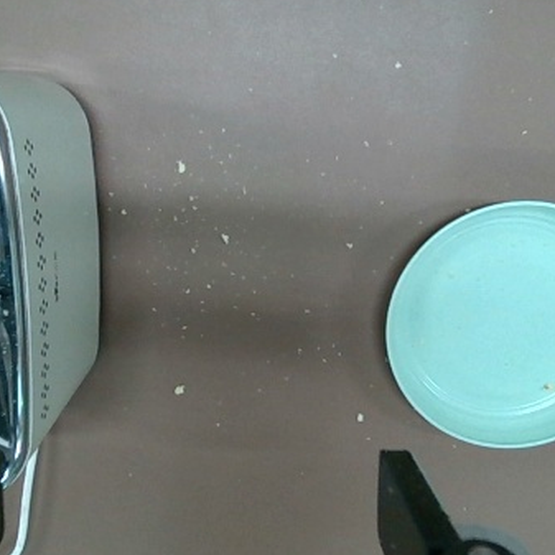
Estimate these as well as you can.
<question>Which side of centre would the pale green plate at (519,321) appear on in a copy of this photo wrongly mirrored left-to-right once, left or right?
(A) right
(B) left</question>
<answer>B</answer>
<question>With the least rotation, the arm should get the toaster at (55,265) off the edge of the image. Should the camera yaw left or right?
(A) right
(B) left</question>
<answer>A</answer>
<question>If I nudge the toaster at (55,265) horizontally to decrease its separation from the gripper, does it move left or right?
(A) right
(B) left</question>
<answer>A</answer>
